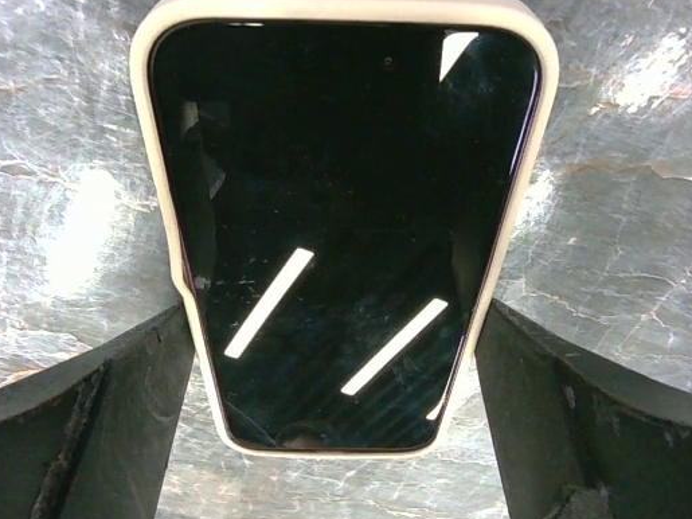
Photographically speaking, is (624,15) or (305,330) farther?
(305,330)

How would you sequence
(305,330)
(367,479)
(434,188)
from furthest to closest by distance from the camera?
(367,479), (305,330), (434,188)

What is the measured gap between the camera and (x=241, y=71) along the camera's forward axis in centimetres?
9.3

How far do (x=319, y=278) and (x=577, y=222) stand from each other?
65mm

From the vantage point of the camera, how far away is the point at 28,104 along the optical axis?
0.343 feet

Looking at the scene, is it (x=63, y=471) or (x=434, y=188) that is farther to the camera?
(x=434, y=188)

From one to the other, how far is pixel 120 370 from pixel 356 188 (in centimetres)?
5.9

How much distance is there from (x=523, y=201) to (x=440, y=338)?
0.043 m

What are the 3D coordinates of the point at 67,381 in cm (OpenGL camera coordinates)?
(-4.7, -2.1, -8.9)

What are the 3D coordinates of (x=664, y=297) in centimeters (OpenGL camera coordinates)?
(9.1, -1.1, -15.1)

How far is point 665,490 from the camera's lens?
64mm

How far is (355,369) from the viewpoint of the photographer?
151 mm

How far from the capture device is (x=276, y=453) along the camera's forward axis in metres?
0.180

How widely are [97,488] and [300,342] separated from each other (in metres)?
0.063

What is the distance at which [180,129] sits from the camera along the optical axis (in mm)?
101

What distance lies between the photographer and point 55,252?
13.2 cm

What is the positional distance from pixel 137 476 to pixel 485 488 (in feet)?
0.569

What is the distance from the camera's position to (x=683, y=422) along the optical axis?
0.221 feet

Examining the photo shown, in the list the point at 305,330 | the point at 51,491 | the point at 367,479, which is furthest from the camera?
the point at 367,479

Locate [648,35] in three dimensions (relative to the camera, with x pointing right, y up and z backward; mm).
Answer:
(57, 43, -99)

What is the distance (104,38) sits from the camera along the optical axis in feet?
0.315

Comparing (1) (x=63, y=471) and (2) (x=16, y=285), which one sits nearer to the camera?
(1) (x=63, y=471)

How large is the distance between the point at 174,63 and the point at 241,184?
0.090ft
